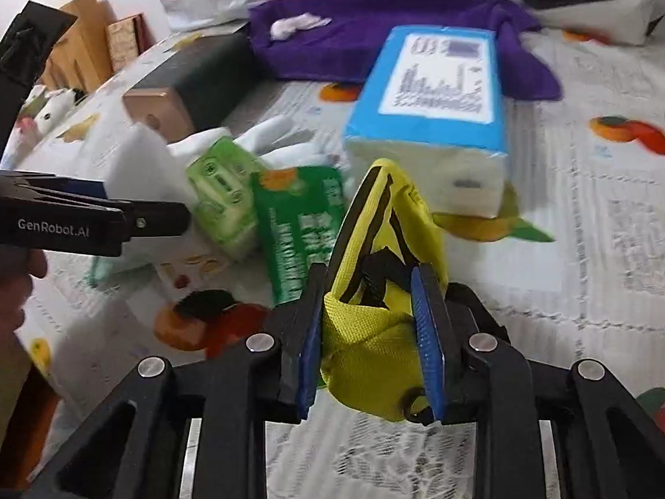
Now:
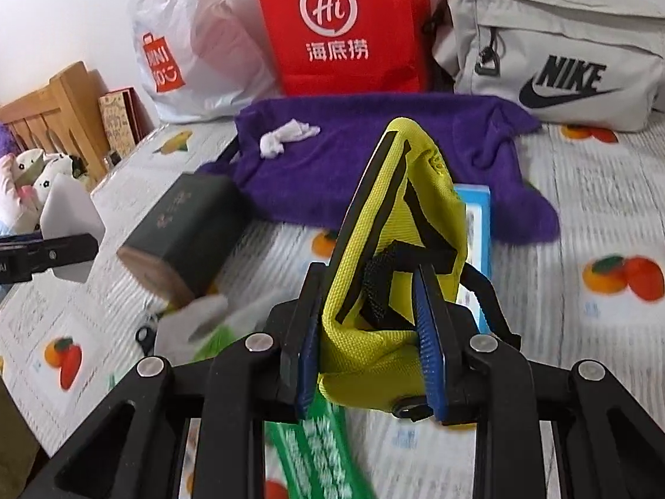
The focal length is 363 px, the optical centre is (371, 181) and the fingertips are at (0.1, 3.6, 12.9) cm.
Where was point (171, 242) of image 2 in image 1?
[181, 76]
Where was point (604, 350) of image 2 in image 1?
[619, 186]
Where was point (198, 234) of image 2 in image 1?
[206, 84]
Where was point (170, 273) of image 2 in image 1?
[176, 104]
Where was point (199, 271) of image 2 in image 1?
[204, 114]
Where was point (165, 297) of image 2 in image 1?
[168, 133]
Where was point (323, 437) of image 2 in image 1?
[321, 231]
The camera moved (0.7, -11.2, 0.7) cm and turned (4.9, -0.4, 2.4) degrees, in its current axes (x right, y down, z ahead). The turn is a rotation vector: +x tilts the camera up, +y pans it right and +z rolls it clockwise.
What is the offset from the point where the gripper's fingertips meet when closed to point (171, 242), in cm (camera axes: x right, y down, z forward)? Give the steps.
In image 1: (181, 76)
Lens distortion: too large to triangulate
Depth by eye ≈ 27.4 cm
Right of the camera ≈ -17.2 cm
Down from the camera ≈ 5.2 cm
Offset = (right, down, depth) − fingertips = (-17.2, 5.2, 27.4) − (0.1, 3.6, 12.9) = (-17.3, 1.6, 14.5) cm
Would closing now pinch that exact spot? no
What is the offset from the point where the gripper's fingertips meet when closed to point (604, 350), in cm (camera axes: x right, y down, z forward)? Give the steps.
In image 1: (619, 186)
Lens distortion: too large to triangulate
Depth by eye ≈ 20.9 cm
Right of the camera ≈ 17.5 cm
Down from the camera ≈ 12.6 cm
Offset = (right, down, depth) − fingertips = (17.5, 12.6, 20.9) − (0.1, 3.6, 12.9) = (17.4, 9.0, 8.0) cm
Would closing now pinch that exact spot? no
